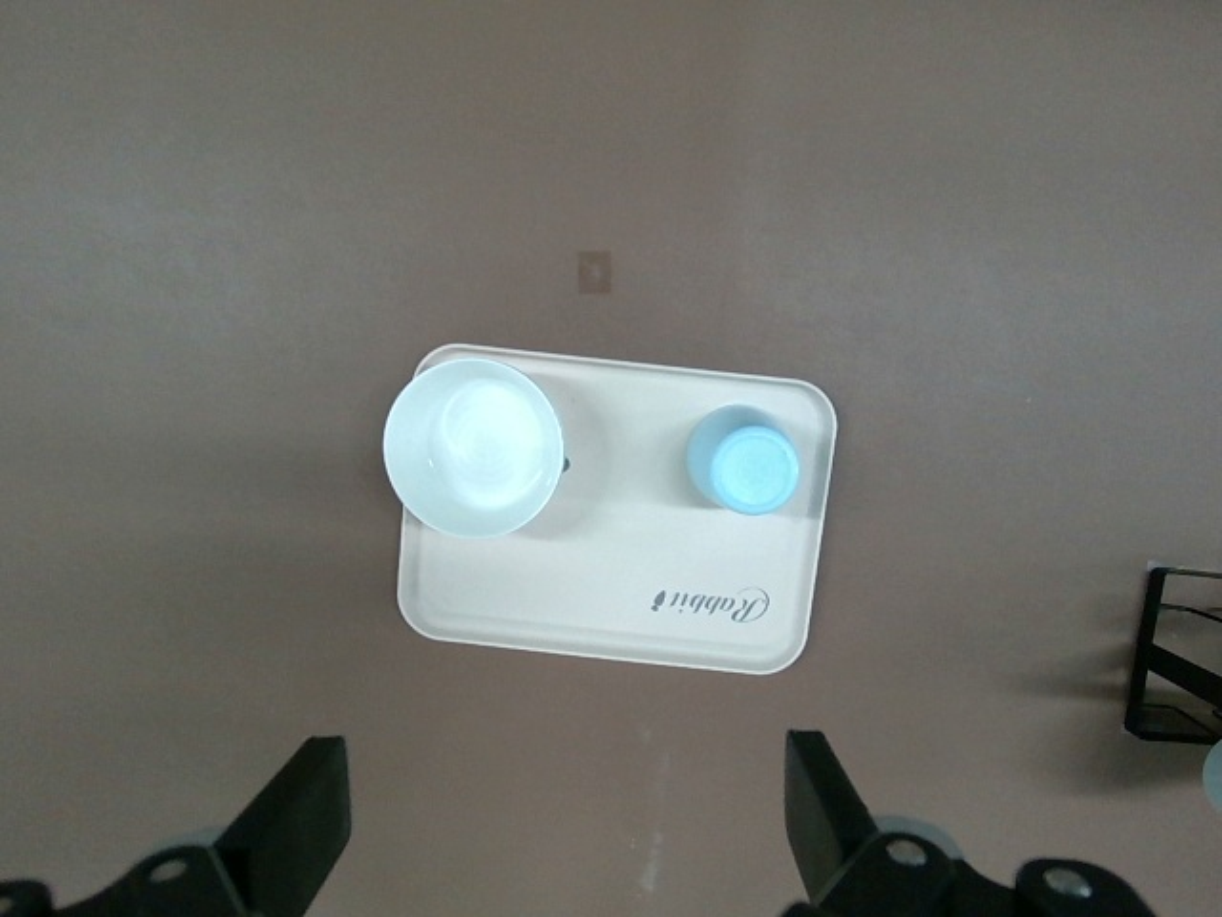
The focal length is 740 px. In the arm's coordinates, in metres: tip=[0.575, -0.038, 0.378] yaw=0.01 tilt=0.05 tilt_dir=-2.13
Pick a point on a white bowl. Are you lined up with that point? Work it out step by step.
White bowl: pixel (472, 444)
Going straight down, the gripper lands at: (618, 482)
Error right in the image: about -0.103 m
Error up in the image: about 0.031 m
Image right, in the arm's axes = (cos(yaw), sin(yaw)) = (cos(0.01), sin(0.01)) = (1.000, 0.010)
Image up, in the arm's axes = (-sin(yaw), cos(yaw)) = (-0.010, 1.000)
Move = error right * image right + error up * image up = -0.103 * (1.000, 0.010) + 0.031 * (-0.010, 1.000) = (-0.103, 0.030) m
Goal = tip + move = (0.575, -0.038) + (-0.103, 0.030) = (0.472, -0.008) m
Distance to move = sqrt((-0.103)^2 + 0.030^2) = 0.107 m
Lined up (within 0.02 m)? 0.107 >= 0.02, so no
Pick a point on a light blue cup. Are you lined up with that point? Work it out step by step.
Light blue cup: pixel (745, 467)
Going straight down, the gripper lands at: (618, 482)
Error right in the image: about 0.080 m
Error up in the image: about 0.022 m
Image right, in the arm's axes = (cos(yaw), sin(yaw)) = (cos(0.01), sin(0.01)) = (1.000, 0.010)
Image up, in the arm's axes = (-sin(yaw), cos(yaw)) = (-0.010, 1.000)
Move = error right * image right + error up * image up = 0.080 * (1.000, 0.010) + 0.022 * (-0.010, 1.000) = (0.080, 0.023) m
Goal = tip + move = (0.575, -0.038) + (0.080, 0.023) = (0.655, -0.015) m
Distance to move = sqrt(0.080^2 + 0.023^2) = 0.083 m
Lined up (within 0.02 m)? 0.083 >= 0.02, so no
